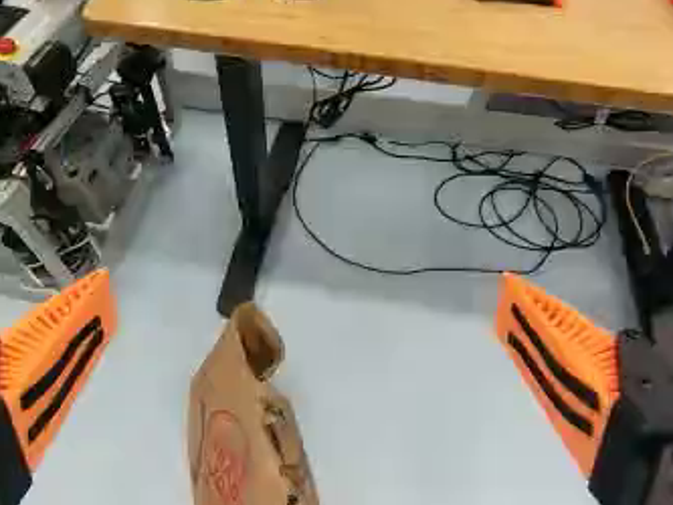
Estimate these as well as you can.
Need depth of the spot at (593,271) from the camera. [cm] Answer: 116.6
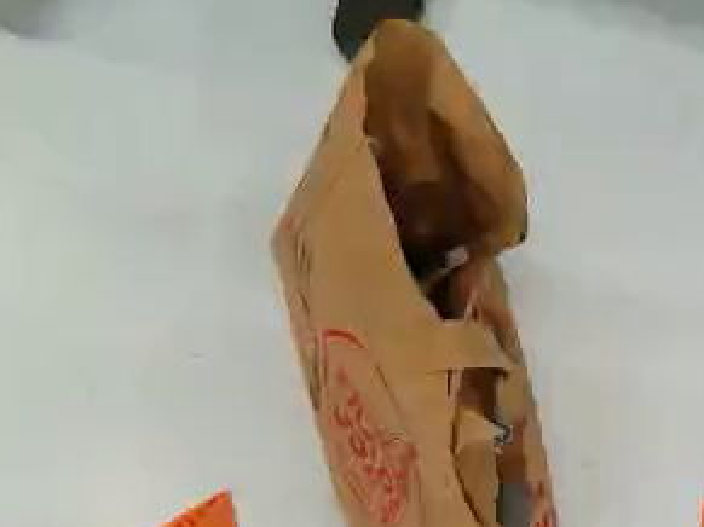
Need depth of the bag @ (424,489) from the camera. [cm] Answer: 25.1
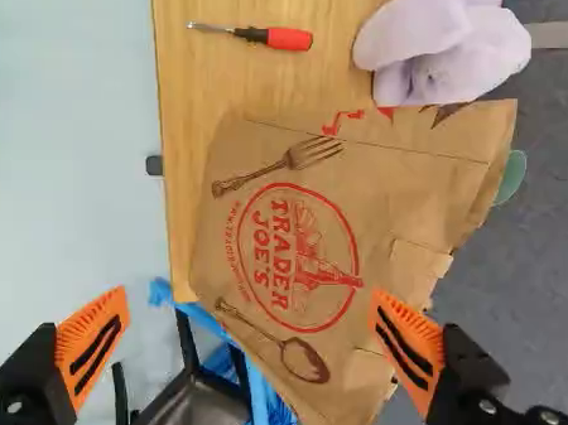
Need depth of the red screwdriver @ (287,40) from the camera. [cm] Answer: 42.8
